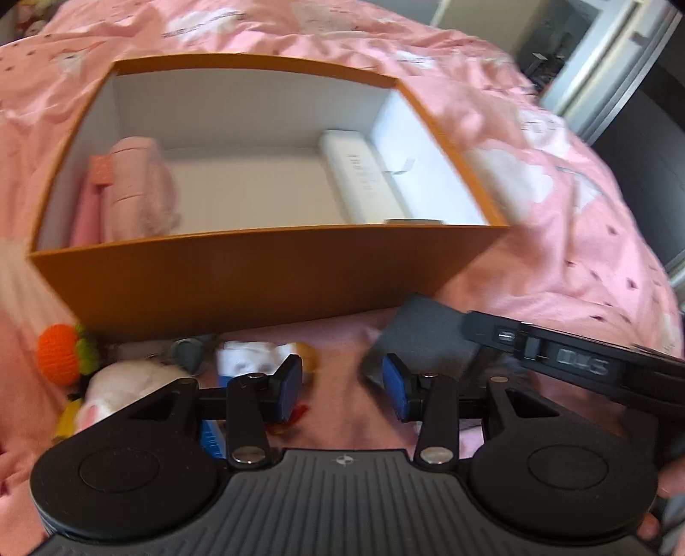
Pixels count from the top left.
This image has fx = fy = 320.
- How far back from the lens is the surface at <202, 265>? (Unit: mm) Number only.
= 144
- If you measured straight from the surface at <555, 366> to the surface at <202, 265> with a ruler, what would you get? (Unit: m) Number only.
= 0.183
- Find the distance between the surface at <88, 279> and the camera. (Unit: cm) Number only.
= 11.9
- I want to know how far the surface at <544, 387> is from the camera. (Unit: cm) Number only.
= 19.5
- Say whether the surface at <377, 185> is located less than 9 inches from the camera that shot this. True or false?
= False.
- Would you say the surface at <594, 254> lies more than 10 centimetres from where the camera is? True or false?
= True.
